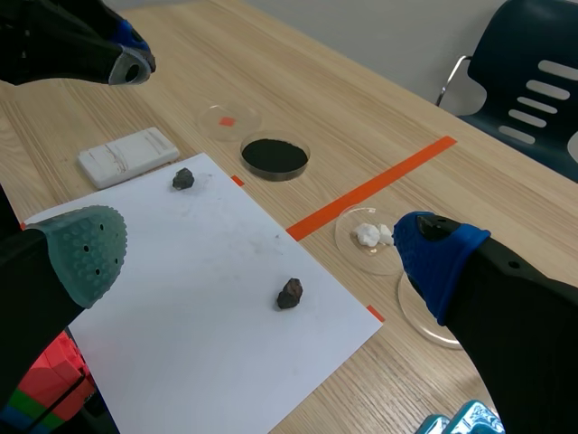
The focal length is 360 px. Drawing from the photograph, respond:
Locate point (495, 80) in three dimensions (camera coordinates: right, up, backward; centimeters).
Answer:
(59.5, 39.8, -103.6)

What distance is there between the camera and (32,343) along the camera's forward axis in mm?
81

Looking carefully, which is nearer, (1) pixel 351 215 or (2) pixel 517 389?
(2) pixel 517 389

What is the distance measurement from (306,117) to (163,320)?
358mm

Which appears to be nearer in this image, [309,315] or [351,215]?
[309,315]

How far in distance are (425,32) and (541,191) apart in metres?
0.855

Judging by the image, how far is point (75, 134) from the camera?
46.2 cm

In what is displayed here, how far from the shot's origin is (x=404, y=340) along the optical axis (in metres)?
0.315

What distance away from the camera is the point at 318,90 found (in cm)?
59.8

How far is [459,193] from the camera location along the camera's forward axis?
0.455 metres

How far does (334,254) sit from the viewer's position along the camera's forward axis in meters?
0.371

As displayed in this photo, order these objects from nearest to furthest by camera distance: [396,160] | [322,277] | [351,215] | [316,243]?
[322,277]
[316,243]
[351,215]
[396,160]

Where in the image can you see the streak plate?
[127,156]

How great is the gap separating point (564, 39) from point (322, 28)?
0.701m

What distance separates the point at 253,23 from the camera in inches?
30.37

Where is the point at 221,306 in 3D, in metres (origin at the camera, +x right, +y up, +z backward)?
(-0.066, -0.082, -0.320)

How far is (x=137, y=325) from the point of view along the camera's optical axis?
0.300 m

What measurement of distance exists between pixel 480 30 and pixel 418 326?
1.100m
